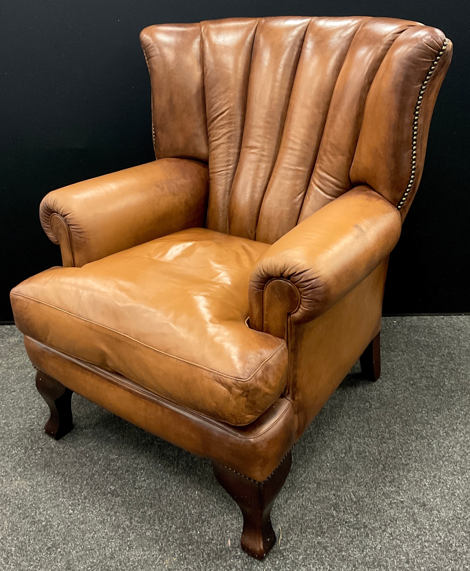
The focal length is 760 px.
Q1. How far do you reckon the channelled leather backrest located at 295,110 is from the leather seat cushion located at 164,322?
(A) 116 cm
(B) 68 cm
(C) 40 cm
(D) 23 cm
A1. B

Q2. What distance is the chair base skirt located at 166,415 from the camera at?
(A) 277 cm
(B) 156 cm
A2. B

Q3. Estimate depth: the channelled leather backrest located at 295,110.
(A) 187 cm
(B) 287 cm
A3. A

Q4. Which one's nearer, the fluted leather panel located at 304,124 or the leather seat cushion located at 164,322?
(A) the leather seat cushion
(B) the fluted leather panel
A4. A

